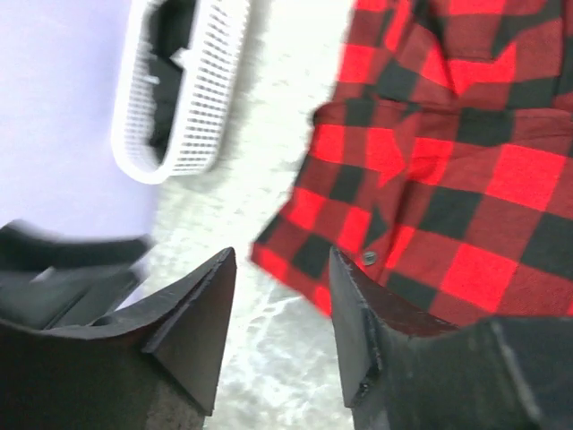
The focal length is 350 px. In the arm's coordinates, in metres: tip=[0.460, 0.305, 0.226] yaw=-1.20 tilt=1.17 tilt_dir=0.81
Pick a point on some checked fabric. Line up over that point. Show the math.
Checked fabric: pixel (436, 174)
Spot straight below the gripper: (449, 254)
Error right in the picture ≈ -0.012 m
Error up in the picture ≈ 0.067 m
Picture right, in the arm's axes = (cos(yaw), sin(yaw)) = (cos(-1.20), sin(-1.20)) = (0.362, -0.932)
Picture up, in the arm's axes = (-sin(yaw), cos(yaw)) = (0.932, 0.362)
Move = error right × picture right + error up × picture up = -0.012 × (0.362, -0.932) + 0.067 × (0.932, 0.362) = (0.058, 0.035) m
New position = tip + move = (0.460, 0.305) + (0.058, 0.035) = (0.518, 0.340) m
Distance to move = √(0.058² + 0.035²) = 0.068 m
Lined up before the move (within 0.02 m)? 0.068 ≥ 0.02, so no
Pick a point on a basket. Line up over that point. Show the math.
Basket: pixel (209, 63)
Spot straight below the gripper: (449, 254)
Error right in the picture ≈ -0.296 m
Error up in the picture ≈ 0.260 m
Picture right, in the arm's axes = (cos(yaw), sin(yaw)) = (cos(-1.20), sin(-1.20)) = (0.362, -0.932)
Picture up, in the arm's axes = (-sin(yaw), cos(yaw)) = (0.932, 0.362)
Move = error right × picture right + error up × picture up = -0.296 × (0.362, -0.932) + 0.260 × (0.932, 0.362) = (0.135, 0.370) m
New position = tip + move = (0.460, 0.305) + (0.135, 0.370) = (0.595, 0.675) m
Distance to move = √(0.135² + 0.370²) = 0.394 m
Lined up before the move (within 0.02 m)? 0.394 ≥ 0.02, so no
